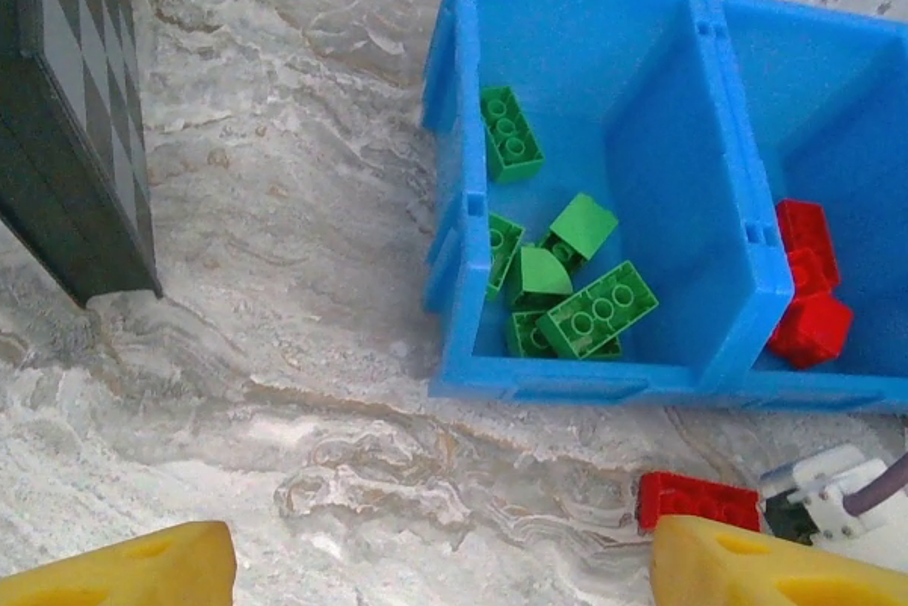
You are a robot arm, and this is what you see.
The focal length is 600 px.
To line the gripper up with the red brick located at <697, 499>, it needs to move 14.6 centimeters to the right.
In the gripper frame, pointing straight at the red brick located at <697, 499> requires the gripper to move down.
